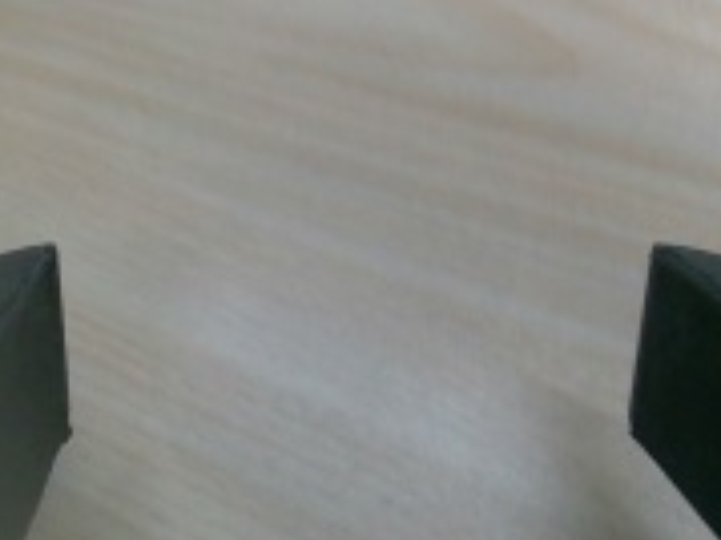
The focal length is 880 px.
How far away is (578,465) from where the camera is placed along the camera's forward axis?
0.127 meters

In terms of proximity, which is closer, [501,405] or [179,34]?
[501,405]

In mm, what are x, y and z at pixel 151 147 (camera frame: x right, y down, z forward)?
(-37, -22, 151)

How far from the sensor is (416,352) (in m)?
0.134

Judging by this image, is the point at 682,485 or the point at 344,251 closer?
the point at 682,485

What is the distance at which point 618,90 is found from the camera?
0.157 m

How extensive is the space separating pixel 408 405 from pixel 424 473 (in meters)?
0.010

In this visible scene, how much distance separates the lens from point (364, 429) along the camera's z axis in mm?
129

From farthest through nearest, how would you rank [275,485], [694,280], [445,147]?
[445,147], [275,485], [694,280]

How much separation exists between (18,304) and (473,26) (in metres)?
0.109

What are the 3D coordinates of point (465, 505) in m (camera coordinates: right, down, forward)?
(0.014, 0.032, 0.124)

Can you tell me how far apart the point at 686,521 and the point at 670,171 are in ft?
0.187

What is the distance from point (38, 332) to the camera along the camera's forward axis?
8.7cm

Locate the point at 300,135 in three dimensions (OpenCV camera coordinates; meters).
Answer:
(-0.011, -0.024, 0.152)

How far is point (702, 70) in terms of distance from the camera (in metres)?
0.159

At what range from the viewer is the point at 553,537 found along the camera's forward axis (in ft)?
0.402

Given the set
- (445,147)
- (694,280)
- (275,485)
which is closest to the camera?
(694,280)

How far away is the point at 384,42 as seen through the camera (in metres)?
0.162

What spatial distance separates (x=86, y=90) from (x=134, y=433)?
0.066m

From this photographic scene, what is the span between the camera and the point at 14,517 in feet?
0.269

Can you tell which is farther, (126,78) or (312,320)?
(126,78)

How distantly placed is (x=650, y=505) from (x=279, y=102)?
0.288ft
